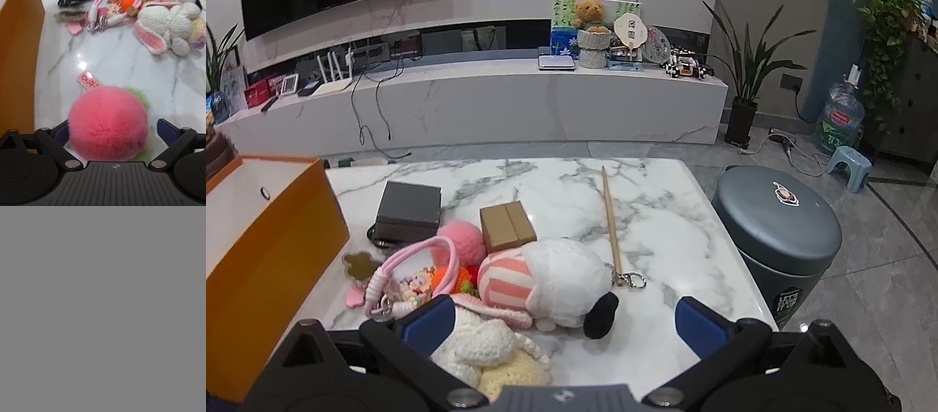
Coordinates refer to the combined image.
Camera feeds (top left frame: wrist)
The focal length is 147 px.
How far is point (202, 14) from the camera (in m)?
0.291
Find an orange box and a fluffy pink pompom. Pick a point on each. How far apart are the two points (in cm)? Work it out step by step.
Orange box: pixel (5, 65), depth ≈ 11.2 cm
Fluffy pink pompom: pixel (108, 122), depth ≈ 11.6 cm
Offset in the image plane ≈ 11.3 cm
Depth offset = 11.6 - 11.2 = 0.4 cm
Distance = √(offset in the image plane² + depth offset²) = √(11.3² + 0.4²) = 11.3 cm
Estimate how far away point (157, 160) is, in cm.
6.3
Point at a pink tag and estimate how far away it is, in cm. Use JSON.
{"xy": [89, 83], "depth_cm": 20.1}
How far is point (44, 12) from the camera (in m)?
0.262
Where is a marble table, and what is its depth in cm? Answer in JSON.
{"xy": [119, 65], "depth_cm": 21.6}
